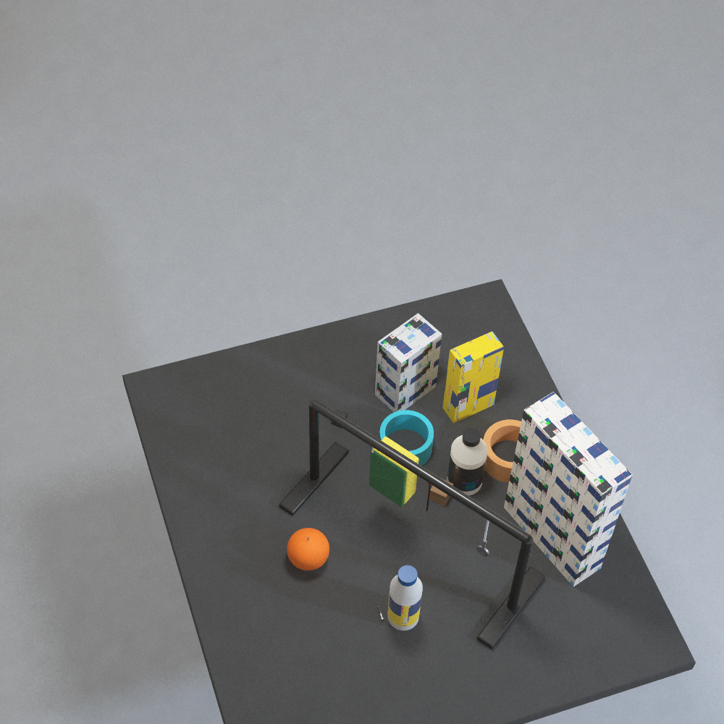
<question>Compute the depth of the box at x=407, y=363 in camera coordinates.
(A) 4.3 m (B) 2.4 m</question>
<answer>B</answer>
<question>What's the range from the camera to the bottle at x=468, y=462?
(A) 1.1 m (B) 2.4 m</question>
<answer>B</answer>
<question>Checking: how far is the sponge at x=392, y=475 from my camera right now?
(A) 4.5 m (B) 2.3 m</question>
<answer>B</answer>
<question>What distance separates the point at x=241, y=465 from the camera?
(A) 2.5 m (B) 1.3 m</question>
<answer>A</answer>
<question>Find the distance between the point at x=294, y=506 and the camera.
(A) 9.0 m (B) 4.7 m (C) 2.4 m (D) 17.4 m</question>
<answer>C</answer>
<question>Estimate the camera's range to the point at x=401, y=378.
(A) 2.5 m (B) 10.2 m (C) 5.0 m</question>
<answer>A</answer>
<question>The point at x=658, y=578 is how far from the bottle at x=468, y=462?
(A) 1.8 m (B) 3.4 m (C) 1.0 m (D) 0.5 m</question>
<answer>C</answer>
